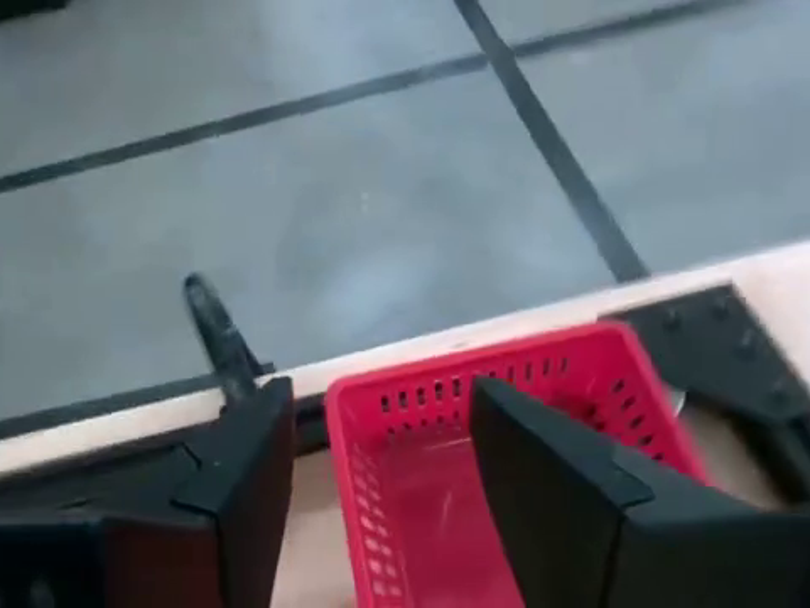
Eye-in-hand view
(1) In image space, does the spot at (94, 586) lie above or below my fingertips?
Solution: The spot at (94, 586) appears below the fingertips in the picture.
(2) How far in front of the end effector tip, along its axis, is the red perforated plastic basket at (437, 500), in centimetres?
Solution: 8.8cm ahead.
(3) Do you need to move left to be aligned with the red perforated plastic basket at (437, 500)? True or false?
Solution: False.
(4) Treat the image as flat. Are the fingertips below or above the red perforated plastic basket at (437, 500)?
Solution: In the image, the fingertips are above the red perforated plastic basket at (437, 500).
